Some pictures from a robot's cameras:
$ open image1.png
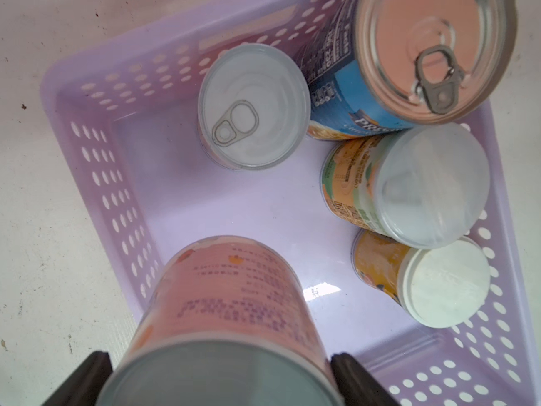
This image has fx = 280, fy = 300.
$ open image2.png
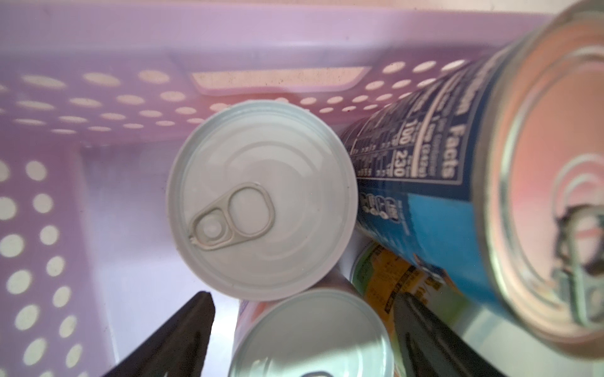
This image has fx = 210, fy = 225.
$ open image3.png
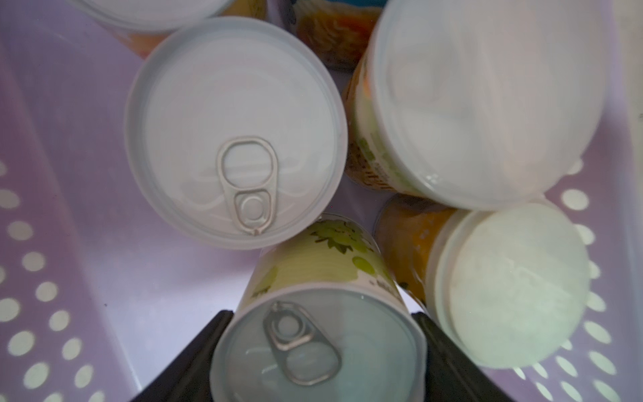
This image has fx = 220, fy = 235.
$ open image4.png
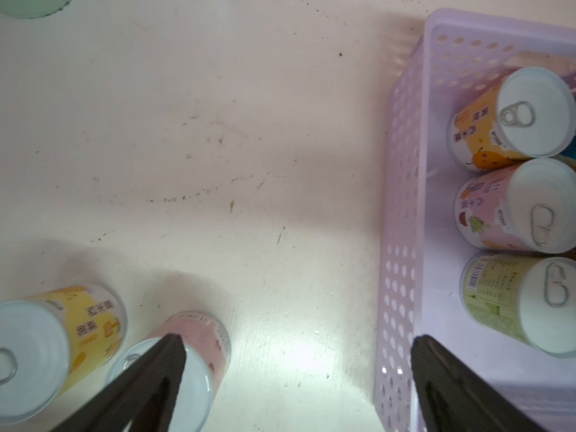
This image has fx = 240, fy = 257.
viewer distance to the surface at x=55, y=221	23.6 cm
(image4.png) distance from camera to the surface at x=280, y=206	24.6 cm
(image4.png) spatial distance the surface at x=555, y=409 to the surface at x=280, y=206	34.3 cm
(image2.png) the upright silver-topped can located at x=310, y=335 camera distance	9.2 cm
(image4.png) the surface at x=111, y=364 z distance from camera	22.8 cm
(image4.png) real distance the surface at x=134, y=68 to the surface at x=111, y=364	26.8 cm
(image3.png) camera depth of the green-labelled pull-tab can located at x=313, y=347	6.8 cm
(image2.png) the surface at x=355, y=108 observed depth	13.1 cm
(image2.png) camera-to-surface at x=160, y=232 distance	13.3 cm
